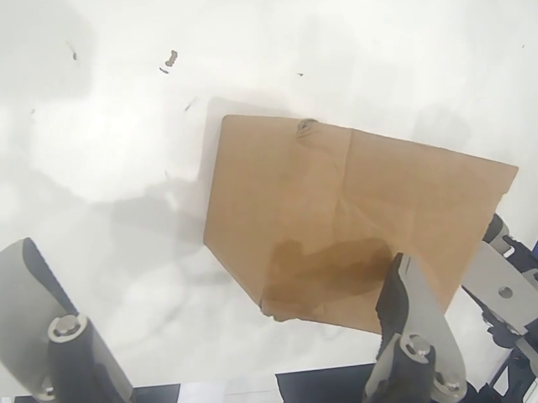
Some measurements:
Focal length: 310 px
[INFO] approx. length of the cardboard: 128mm
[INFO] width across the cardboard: 78mm
